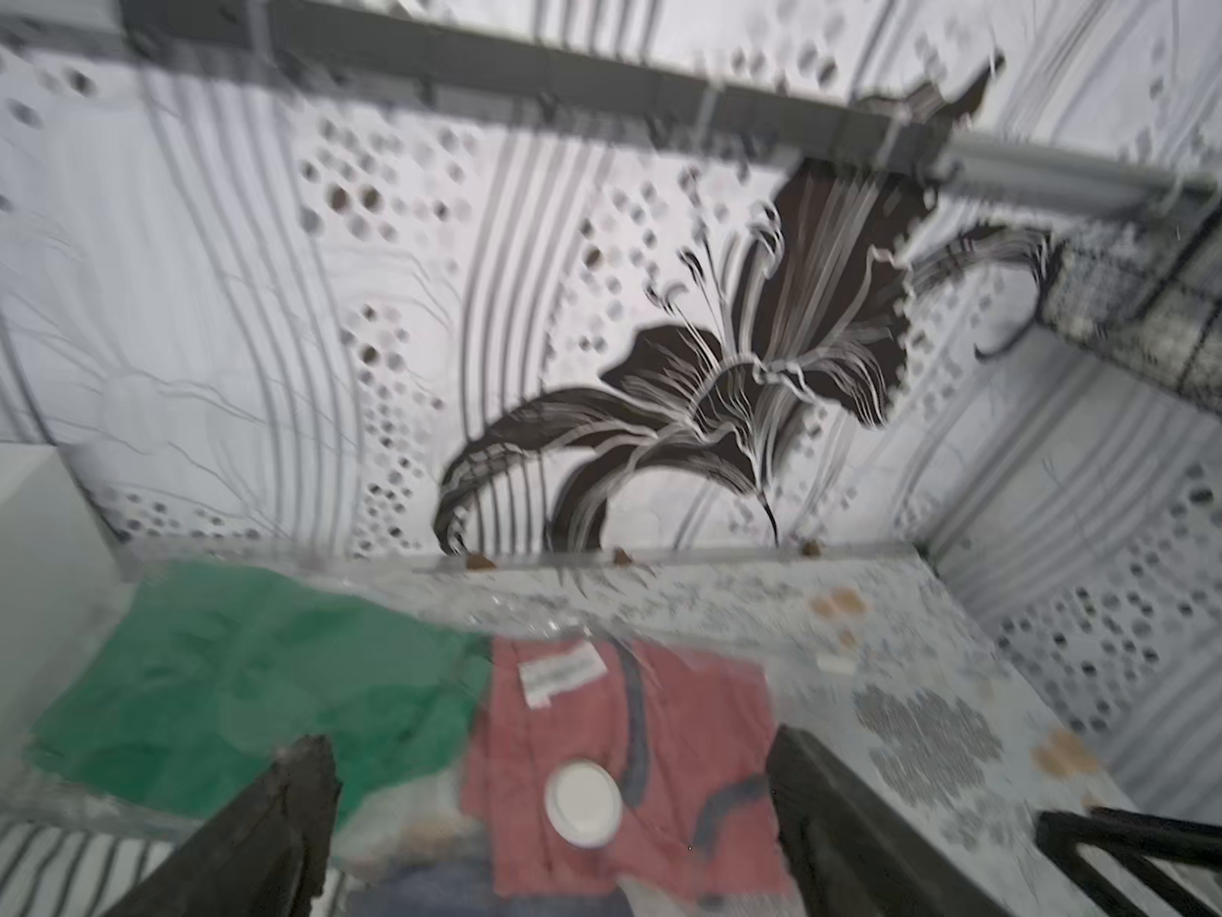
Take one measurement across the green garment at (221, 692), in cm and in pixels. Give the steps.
Physical span ≈ 29.3 cm
Edge pixels: (98, 655), (450, 762)
Span in the image = √((450 − 98)² + (762 − 655)²) = 368 px
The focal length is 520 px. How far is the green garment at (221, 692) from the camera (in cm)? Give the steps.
Depth = focal length × physical span ÷ span in the image = 520 × 29.3 ÷ 368 = 41.4 cm
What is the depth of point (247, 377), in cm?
43.4
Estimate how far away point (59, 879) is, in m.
0.327
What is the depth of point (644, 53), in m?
0.342
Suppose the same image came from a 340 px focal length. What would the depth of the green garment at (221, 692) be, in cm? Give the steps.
Depth = focal length × physical span ÷ span in the image = 340 × 29.3 ÷ 368 = 27.1 cm
